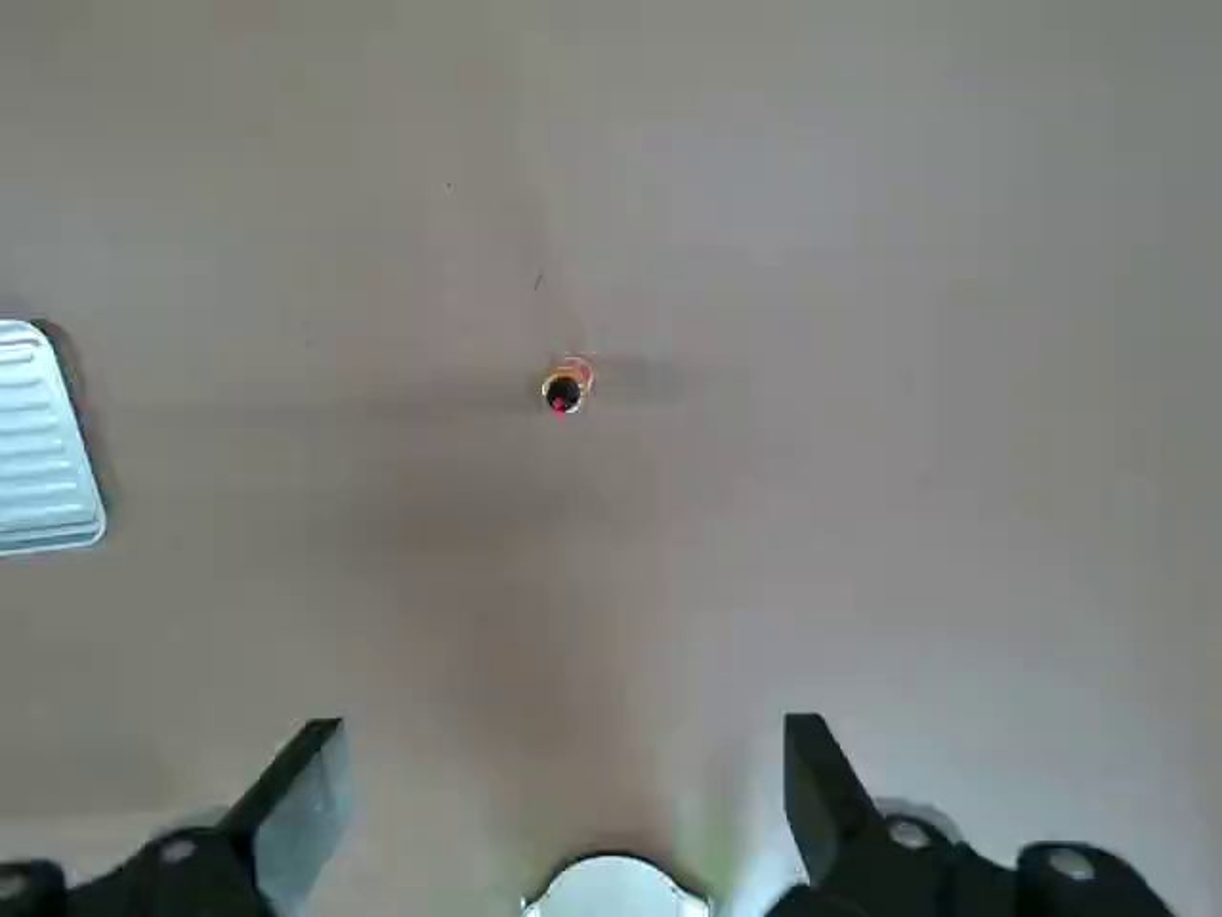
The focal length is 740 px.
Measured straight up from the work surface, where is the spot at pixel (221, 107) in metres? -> 0.000 m
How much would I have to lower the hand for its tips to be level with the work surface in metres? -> 0.470 m
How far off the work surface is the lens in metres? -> 0.606 m
